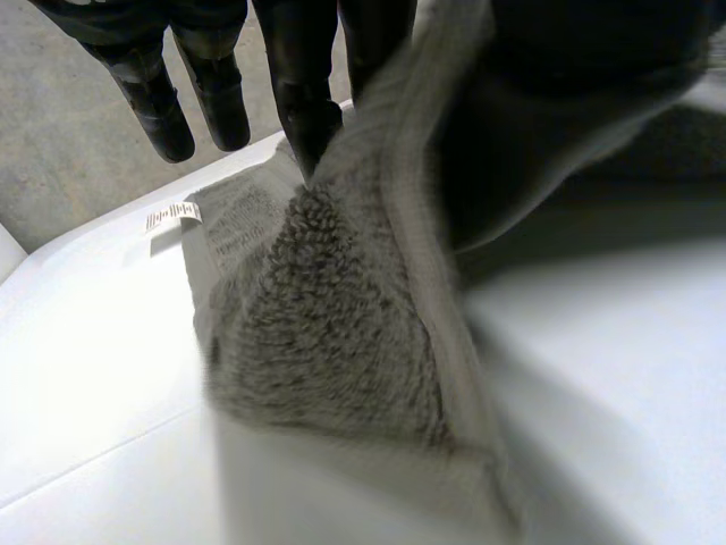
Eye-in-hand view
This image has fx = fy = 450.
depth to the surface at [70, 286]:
41 centimeters
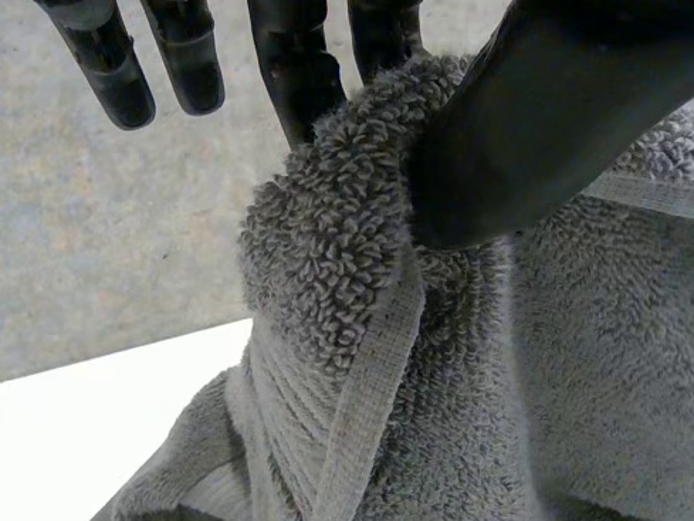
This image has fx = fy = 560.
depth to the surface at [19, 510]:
40 centimeters
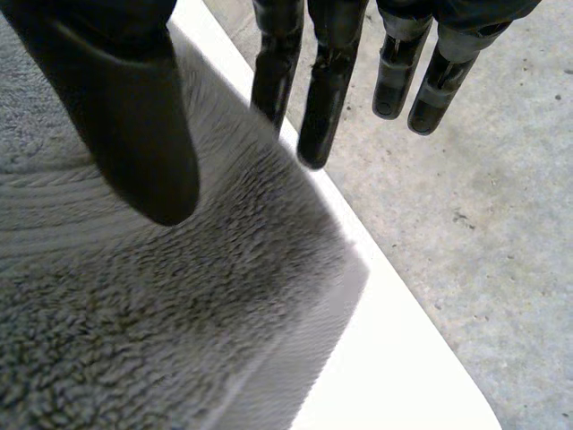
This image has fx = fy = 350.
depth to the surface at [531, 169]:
40 centimeters
